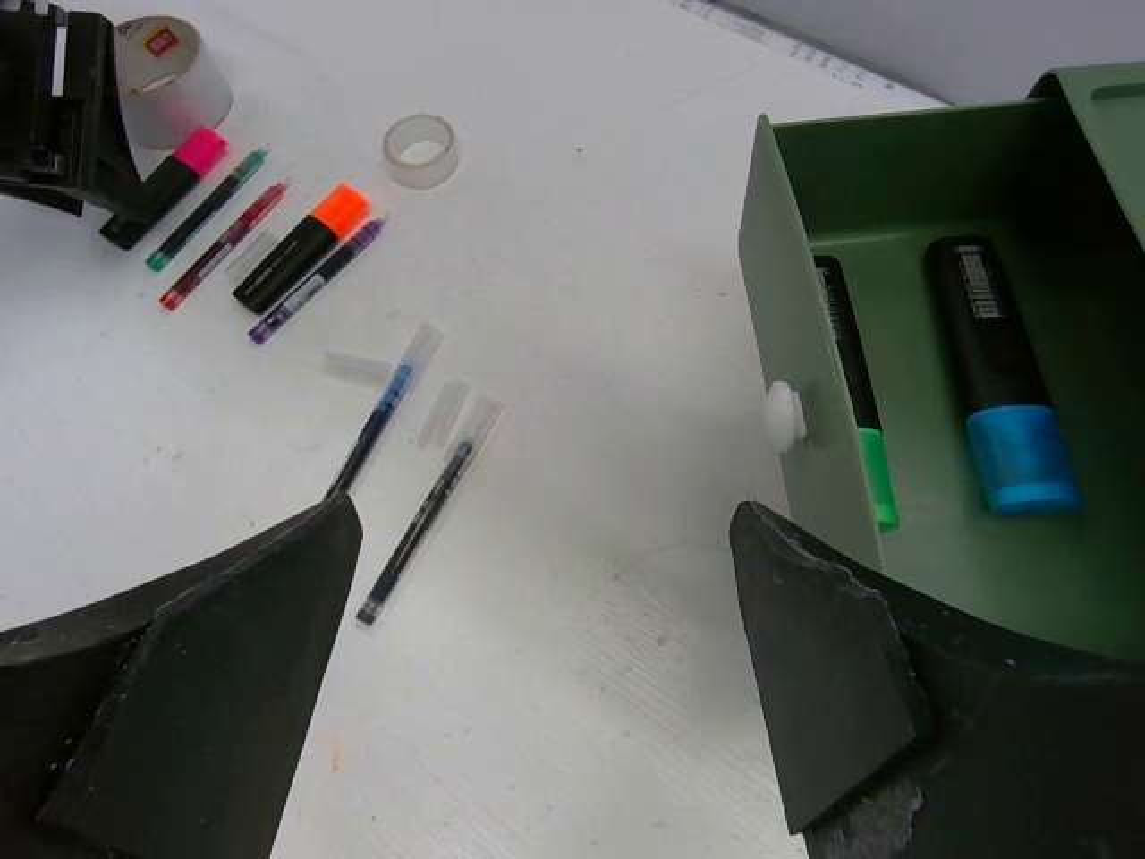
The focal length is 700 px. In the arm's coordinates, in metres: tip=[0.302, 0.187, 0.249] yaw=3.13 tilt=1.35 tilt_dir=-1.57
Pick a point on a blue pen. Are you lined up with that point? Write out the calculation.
Blue pen: at (426, 339)
Spot straight below the gripper: (578, 674)
Offset right in the image ≈ -0.094 m
Offset up in the image ≈ 0.196 m
Image right, in the arm's axes = (cos(yaw), sin(yaw)) = (cos(3.13), sin(3.13)) = (-1.000, 0.012)
Image up, in the arm's axes = (-sin(yaw), cos(yaw)) = (-0.012, -1.000)
Move = offset right × image right + offset up × image up = -0.094 × (-1.000, 0.012) + 0.196 × (-0.012, -1.000) = (0.092, -0.197) m
Target = tip + move = (0.302, 0.187) + (0.092, -0.197) = (0.394, -0.010) m
Distance to move = √(0.092² + (-0.197)²) = 0.217 m
Lined up (within 0.02 m)? 0.217 ≥ 0.02, so no
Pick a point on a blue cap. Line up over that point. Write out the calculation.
Blue cap: at (1015, 439)
Spot straight below the gripper: (578, 674)
Offset right in the image ≈ 0.145 m
Offset up in the image ≈ 0.049 m
Image right, in the arm's axes = (cos(yaw), sin(yaw)) = (cos(3.13), sin(3.13)) = (-1.000, 0.012)
Image up, in the arm's axes = (-sin(yaw), cos(yaw)) = (-0.012, -1.000)
Move = offset right × image right + offset up × image up = 0.145 × (-1.000, 0.012) + 0.049 × (-0.012, -1.000) = (-0.146, -0.047) m
Target = tip + move = (0.302, 0.187) + (-0.146, -0.047) = (0.156, 0.140) m
Distance to move = √((-0.146)² + (-0.047)²) = 0.153 m
Lined up already (within 0.02 m)? 0.153 ≥ 0.02, so no
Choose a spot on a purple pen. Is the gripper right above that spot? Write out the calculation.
Purple pen: at (371, 231)
Spot straight below the gripper: (578, 674)
Offset right in the image ≈ -0.138 m
Offset up in the image ≈ 0.278 m
Image right, in the arm's axes = (cos(yaw), sin(yaw)) = (cos(3.13), sin(3.13)) = (-1.000, 0.012)
Image up, in the arm's axes = (-sin(yaw), cos(yaw)) = (-0.012, -1.000)
Move = offset right × image right + offset up × image up = -0.138 × (-1.000, 0.012) + 0.278 × (-0.012, -1.000) = (0.135, -0.280) m
Target = tip + move = (0.302, 0.187) + (0.135, -0.280) = (0.437, -0.093) m
Distance to move = √(0.135² + (-0.280)²) = 0.311 m
Lined up (within 0.02 m)? 0.311 ≥ 0.02, so no
